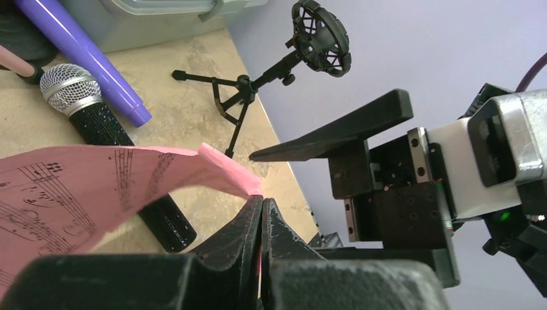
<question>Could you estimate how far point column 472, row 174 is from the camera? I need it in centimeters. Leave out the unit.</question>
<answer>16.3</answer>
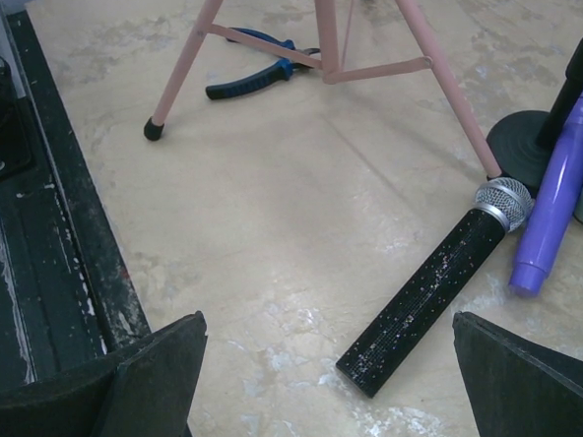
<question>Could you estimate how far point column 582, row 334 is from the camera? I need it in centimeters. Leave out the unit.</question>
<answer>33.3</answer>
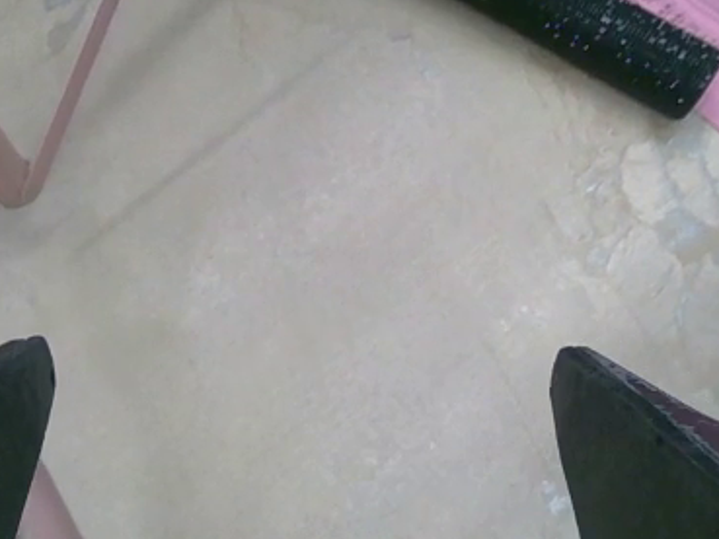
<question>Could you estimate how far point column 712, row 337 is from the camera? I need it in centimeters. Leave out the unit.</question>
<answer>38.3</answer>
